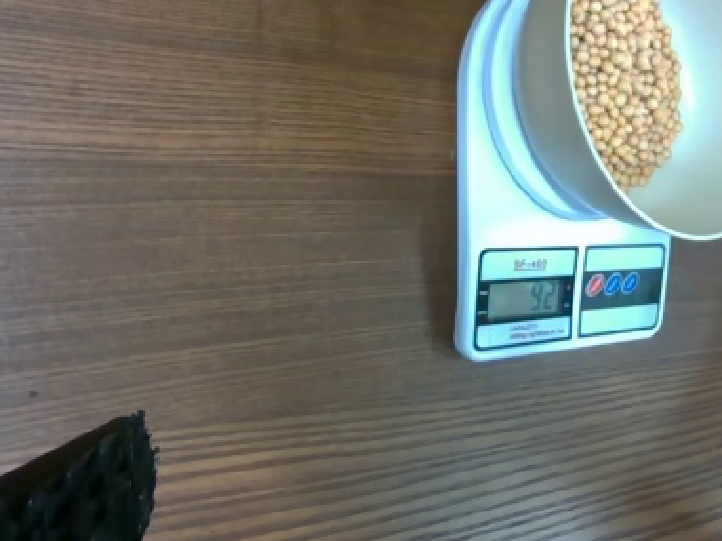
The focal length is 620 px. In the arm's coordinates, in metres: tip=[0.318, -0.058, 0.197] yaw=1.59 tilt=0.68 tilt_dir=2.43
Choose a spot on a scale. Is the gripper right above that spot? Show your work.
Scale: pixel (561, 269)
Spot straight below the gripper: (231, 319)
Gap right in the image ≈ 0.174 m
Gap up in the image ≈ 0.023 m
Image right, in the arm's axes = (cos(yaw), sin(yaw)) = (cos(1.59), sin(1.59)) = (-0.019, 1.000)
Image up, in the arm's axes = (-sin(yaw), cos(yaw)) = (-1.000, -0.019)
Move = gap right · image right + gap up · image up = 0.174 · (-0.019, 1.000) + 0.023 · (-1.000, -0.019) = (-0.026, 0.174) m
Target = tip + move = (0.318, -0.058) + (-0.026, 0.174) = (0.292, 0.116) m
Length of the move = √((-0.026)² + 0.174²) = 0.176 m
Lined up (within 0.02 m)? 0.176 ≥ 0.02, so no
